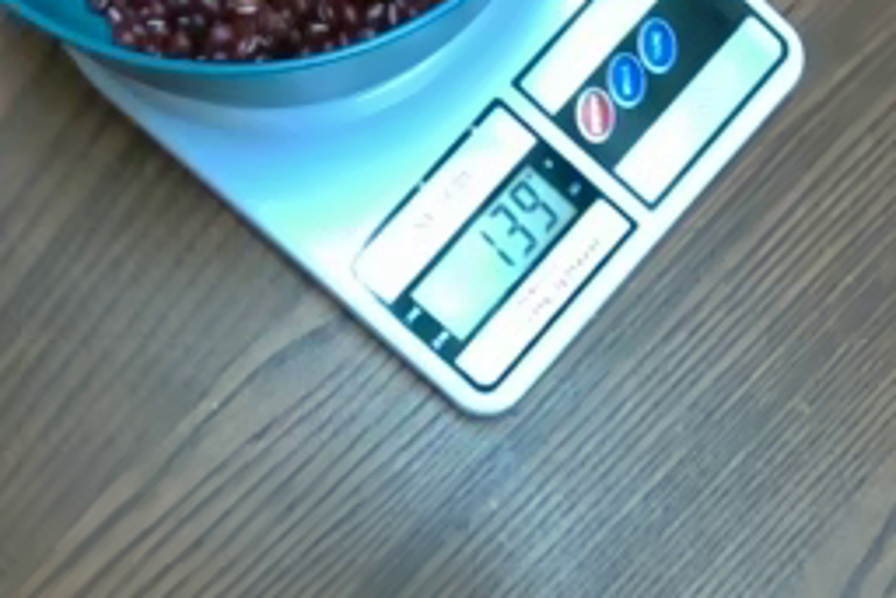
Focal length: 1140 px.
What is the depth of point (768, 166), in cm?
35.2
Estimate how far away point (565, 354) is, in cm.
34.3
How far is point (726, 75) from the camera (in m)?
0.338
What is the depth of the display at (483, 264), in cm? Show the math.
Physical size ≈ 5.2 cm
Edge pixels: (435, 320), (552, 186)
Size in pixels = √((552 − 435)² + (320 − 186)²) = 178 px
Distance = focal length × physical size ÷ size in pixels = 1140 × 5.2 ÷ 178 = 33.3 cm
